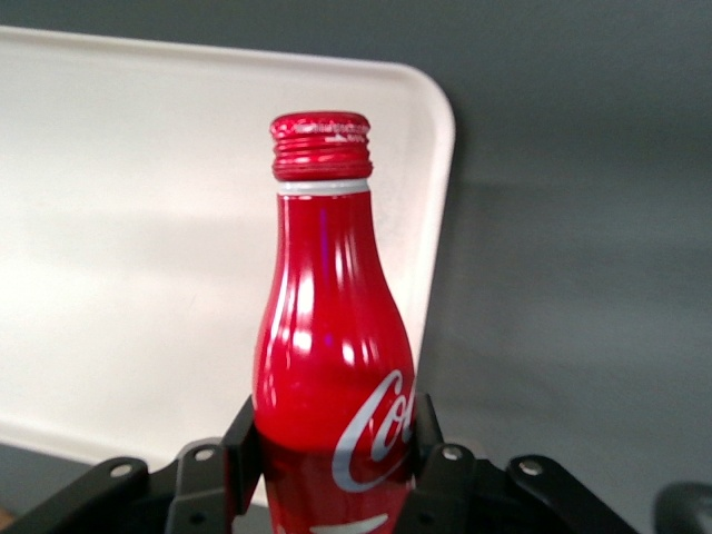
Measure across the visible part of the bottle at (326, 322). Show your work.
True span ≈ 3.8 cm
Edge pixels: (261, 322), (402, 322)
Span in the image = 402 - 261 = 141 px
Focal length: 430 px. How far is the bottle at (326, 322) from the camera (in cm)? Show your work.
Distance from the camera = focal length · true span / span in the image = 430 · 3.8 / 141 = 11.6 cm
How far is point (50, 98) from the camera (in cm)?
25.6
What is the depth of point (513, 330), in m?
0.242
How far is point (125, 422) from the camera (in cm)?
28.3
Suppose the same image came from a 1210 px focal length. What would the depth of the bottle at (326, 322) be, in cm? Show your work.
Distance from the camera = focal length · true span / span in the image = 1210 · 3.8 / 141 = 32.6 cm
